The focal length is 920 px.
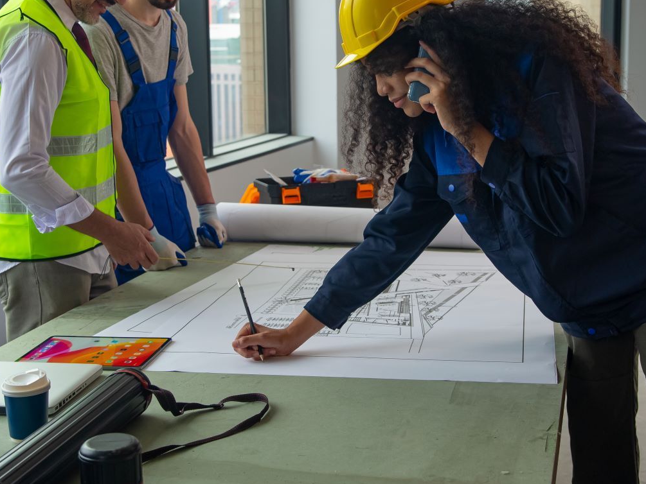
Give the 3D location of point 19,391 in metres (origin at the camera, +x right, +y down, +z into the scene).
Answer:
(-0.41, 0.20, 1.28)

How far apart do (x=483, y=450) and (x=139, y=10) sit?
72.4 inches

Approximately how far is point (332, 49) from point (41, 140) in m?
4.27

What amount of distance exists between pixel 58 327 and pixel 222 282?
1.49 feet

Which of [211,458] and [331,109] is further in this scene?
[331,109]

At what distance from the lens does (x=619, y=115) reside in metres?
1.54

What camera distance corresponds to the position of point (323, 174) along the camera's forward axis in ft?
11.5

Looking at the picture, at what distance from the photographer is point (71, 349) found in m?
1.69

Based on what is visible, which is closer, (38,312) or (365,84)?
(365,84)

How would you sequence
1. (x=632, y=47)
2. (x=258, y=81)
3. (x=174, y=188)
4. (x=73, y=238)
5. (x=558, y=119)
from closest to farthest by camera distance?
(x=558, y=119) < (x=73, y=238) < (x=174, y=188) < (x=258, y=81) < (x=632, y=47)

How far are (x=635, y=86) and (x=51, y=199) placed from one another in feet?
22.7

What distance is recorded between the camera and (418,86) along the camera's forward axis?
146cm

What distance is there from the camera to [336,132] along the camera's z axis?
6184mm

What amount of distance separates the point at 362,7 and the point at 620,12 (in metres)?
7.14

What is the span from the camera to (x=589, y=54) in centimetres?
151

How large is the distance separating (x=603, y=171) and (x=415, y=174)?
1.16 feet

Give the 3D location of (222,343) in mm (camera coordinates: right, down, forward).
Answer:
(-185, 188, 1725)

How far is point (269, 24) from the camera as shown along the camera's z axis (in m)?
6.10

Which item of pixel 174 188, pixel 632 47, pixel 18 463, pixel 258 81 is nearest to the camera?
pixel 18 463

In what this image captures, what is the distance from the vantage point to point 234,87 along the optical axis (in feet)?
18.9

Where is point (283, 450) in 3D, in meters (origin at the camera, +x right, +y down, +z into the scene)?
(-0.05, 0.28, 1.27)

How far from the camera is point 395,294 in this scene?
6.82 ft

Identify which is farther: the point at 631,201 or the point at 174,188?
the point at 174,188
